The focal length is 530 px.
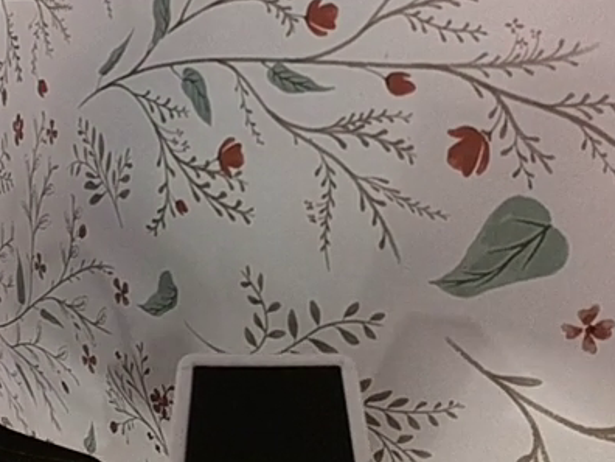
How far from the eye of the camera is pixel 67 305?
24.9cm

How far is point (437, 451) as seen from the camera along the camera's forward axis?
133 millimetres

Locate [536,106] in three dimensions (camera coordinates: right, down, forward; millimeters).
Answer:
(51, -27, 108)

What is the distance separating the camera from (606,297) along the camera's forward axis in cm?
10.4

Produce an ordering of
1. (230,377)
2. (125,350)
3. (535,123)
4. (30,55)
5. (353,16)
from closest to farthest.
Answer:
(230,377)
(535,123)
(353,16)
(125,350)
(30,55)

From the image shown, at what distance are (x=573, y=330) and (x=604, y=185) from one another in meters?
0.033

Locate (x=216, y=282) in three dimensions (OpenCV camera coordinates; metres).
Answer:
(-0.031, 0.017, 0.176)

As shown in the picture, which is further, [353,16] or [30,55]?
[30,55]

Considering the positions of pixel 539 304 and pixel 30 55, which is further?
pixel 30 55

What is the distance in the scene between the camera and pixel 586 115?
0.334ft

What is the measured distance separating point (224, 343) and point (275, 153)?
0.224 ft

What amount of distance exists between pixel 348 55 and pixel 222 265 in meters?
0.080

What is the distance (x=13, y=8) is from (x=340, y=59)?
9.34 inches

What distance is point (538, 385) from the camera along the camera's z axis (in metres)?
0.115

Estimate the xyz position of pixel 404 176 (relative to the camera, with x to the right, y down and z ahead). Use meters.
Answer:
(0.024, -0.013, 0.131)

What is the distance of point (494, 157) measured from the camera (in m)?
0.116

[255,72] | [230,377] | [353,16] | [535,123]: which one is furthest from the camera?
[255,72]

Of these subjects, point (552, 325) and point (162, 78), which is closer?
point (552, 325)

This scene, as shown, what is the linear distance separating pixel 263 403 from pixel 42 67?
23.4cm

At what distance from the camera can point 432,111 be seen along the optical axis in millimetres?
124

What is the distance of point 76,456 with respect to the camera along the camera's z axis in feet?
0.463

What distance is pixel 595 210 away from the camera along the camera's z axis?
0.339 feet

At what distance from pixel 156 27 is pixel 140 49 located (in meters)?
0.012
